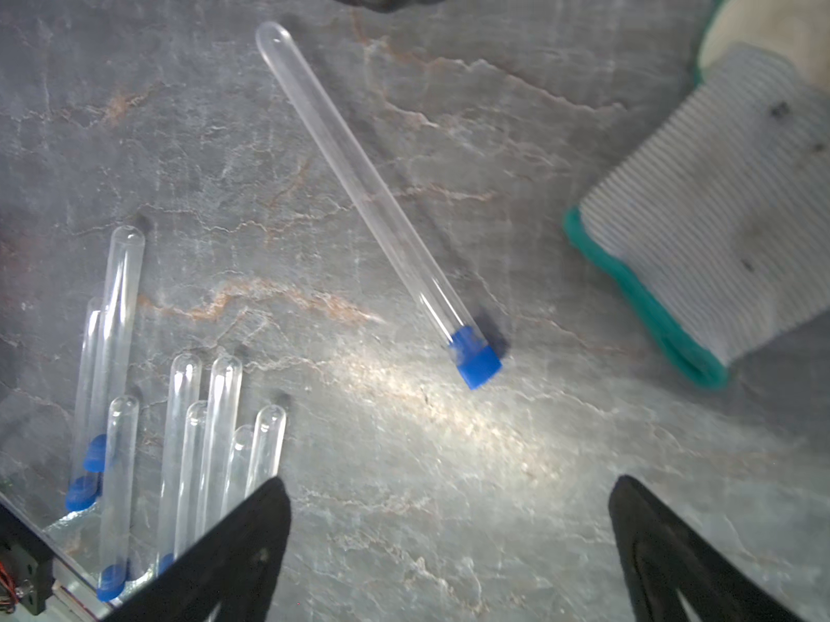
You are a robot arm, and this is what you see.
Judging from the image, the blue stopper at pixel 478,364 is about 21 mm long.
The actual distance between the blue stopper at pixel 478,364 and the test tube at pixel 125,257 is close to 213 mm.
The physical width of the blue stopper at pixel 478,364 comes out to 14 mm.
